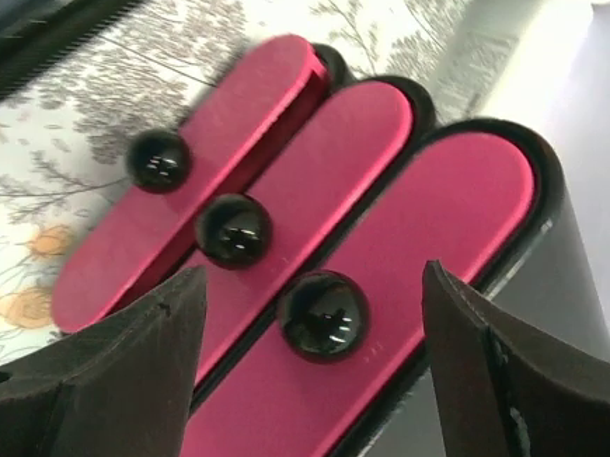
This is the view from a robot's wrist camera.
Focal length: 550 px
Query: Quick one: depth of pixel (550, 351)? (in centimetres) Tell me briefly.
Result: Maybe 8.7 centimetres.
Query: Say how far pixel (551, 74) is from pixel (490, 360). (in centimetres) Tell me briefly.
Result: ~33.9 centimetres
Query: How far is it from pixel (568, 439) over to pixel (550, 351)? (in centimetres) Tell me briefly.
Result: Roughly 2.7 centimetres in a straight line.
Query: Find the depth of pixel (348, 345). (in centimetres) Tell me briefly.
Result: Depth: 17.8 centimetres.
